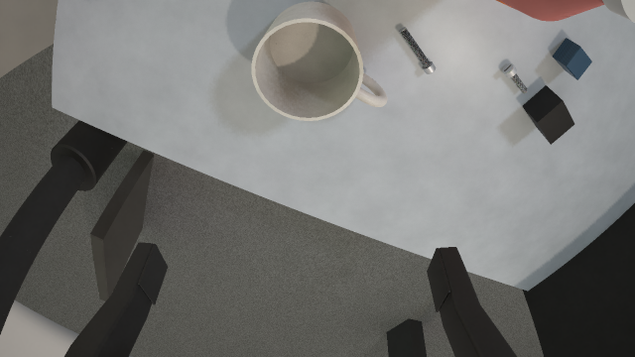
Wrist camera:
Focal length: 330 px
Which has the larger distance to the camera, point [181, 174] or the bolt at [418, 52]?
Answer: Point [181, 174].
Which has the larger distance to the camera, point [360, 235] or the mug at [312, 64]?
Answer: Point [360, 235].
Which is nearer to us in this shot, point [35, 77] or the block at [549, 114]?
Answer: The block at [549, 114].
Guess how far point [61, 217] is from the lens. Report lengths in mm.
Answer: 1524 mm.
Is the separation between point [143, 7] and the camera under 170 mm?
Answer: No.
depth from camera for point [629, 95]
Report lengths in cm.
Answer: 30.0 cm.
